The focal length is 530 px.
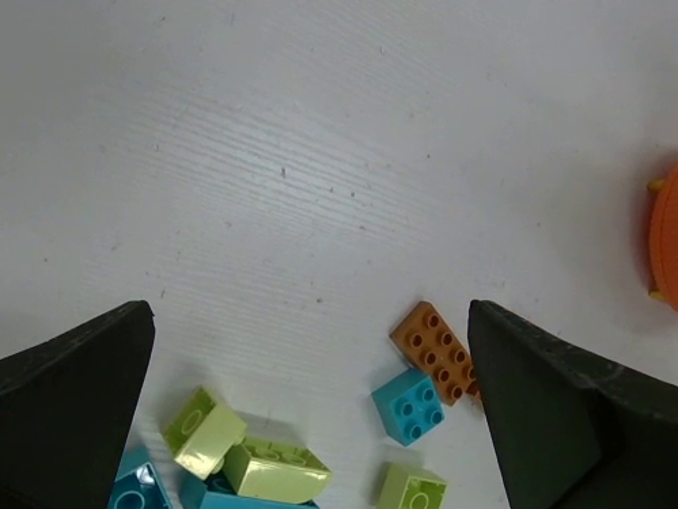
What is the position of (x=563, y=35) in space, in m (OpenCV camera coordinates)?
(0.156, -0.153, 0.371)

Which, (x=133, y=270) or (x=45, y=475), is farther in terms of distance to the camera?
(x=133, y=270)

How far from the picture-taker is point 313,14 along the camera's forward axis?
28.5 cm

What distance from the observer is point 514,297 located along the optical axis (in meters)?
0.365

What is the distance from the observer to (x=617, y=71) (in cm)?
40.0

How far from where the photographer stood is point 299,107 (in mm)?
284

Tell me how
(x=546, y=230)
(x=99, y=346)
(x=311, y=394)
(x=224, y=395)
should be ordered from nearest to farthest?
(x=99, y=346), (x=224, y=395), (x=311, y=394), (x=546, y=230)

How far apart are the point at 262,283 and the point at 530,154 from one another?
0.208m

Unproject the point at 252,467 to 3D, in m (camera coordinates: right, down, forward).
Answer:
(-0.041, 0.102, 0.251)

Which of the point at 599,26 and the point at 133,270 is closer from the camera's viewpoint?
the point at 133,270

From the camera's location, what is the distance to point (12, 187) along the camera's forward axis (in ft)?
0.738

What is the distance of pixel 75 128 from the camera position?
0.770 ft

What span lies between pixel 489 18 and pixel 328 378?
0.247 metres

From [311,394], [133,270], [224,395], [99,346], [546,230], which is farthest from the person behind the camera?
[546,230]

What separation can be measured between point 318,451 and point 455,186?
0.591ft

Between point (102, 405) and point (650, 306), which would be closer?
point (102, 405)

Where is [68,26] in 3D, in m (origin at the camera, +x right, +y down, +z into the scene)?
(-0.120, -0.101, 0.231)

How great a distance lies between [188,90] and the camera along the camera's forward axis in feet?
0.842

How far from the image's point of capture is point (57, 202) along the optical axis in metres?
0.233

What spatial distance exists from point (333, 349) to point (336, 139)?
11.8 centimetres

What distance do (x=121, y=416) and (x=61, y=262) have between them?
5.25 inches

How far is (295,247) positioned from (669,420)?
0.764 ft

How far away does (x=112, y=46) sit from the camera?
0.240 metres
